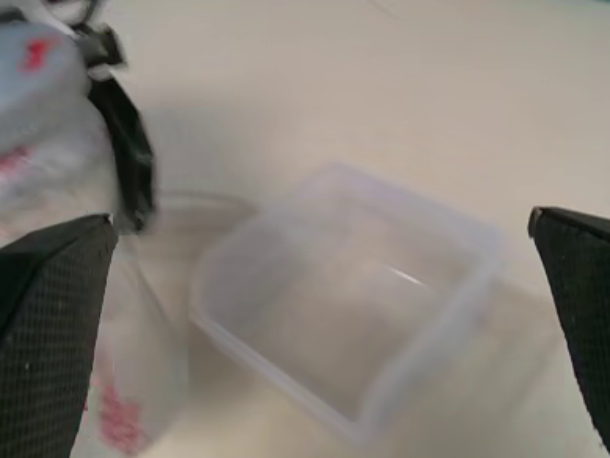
Question: the depth at the box located at x=344, y=295? Answer in centimetres. Roughly is fine. Reply in plain English.
Answer: The camera is 32 centimeters from the box located at x=344, y=295.

Question: How far is the spot at pixel x=8, y=105 from where the picture was taken? Answer in centimetres. Roughly is fine. Reply in plain English.
Answer: 13 centimeters, roughly.

Question: Which has the larger distance to the camera, the spot at pixel x=458, y=389 or the spot at pixel x=595, y=262? Reply in plain English.
Answer: The spot at pixel x=458, y=389, it's more distant.

Question: Estimate the distance that separates the spot at pixel x=554, y=259 and the box located at x=344, y=295. Answer in centimetres. Roughly is fine. Reply in plain English.
Answer: About 22 centimeters apart.

Question: How far away from the viewer does the spot at pixel x=554, y=259 sit? Answer in centimetres. Roughly is fine. Reply in plain English.
Answer: The spot at pixel x=554, y=259 sits about 10 centimeters away.

Question: the depth at the spot at pixel x=38, y=218? Answer in centimetres. Roughly is fine. Reply in plain English.
Answer: 14 centimeters.

Question: How much farther away does the spot at pixel x=566, y=309 sit than the spot at pixel x=47, y=366? Answer in centimetres. Roughly is fine. Reply in plain English.
Answer: Around 2 centimeters, I think.

